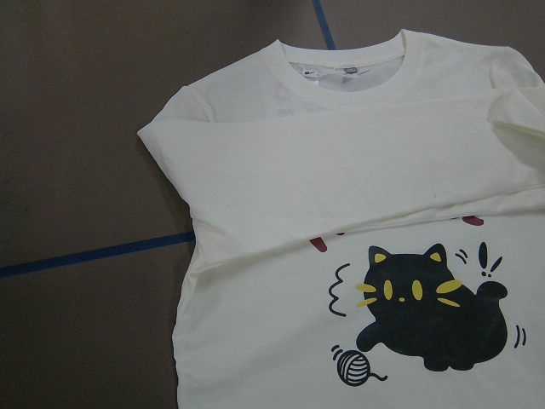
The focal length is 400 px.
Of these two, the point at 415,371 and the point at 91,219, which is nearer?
the point at 415,371

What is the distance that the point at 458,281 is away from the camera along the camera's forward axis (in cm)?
40.6

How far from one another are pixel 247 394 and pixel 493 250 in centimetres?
29.1

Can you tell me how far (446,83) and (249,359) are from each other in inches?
15.71

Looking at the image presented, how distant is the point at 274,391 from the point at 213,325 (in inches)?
3.20

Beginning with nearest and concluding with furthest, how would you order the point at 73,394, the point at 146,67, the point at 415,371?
the point at 73,394 → the point at 415,371 → the point at 146,67

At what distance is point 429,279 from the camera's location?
0.40m

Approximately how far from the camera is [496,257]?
41.7cm

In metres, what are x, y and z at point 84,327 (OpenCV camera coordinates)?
(-0.174, 0.112, 0.366)

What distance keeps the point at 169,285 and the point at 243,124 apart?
7.65 inches

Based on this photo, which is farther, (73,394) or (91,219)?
(91,219)

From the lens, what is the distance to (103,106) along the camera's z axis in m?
0.45

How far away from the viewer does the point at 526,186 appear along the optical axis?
1.474 ft

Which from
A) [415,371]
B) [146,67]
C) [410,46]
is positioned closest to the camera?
[415,371]

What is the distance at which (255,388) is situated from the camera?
360 mm

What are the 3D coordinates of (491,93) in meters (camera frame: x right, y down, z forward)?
(0.273, -0.142, 0.493)

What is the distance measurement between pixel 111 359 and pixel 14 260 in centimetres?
13.7

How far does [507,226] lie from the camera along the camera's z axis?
430 mm

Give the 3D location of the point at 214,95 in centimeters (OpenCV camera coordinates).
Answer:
(-6.8, -12.9, 46.1)

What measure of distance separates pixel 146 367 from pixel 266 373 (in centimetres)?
10.9

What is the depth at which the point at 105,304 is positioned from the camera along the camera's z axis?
14.72 inches

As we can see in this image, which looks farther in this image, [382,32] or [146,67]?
[382,32]

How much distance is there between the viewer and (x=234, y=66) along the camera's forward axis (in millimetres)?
477
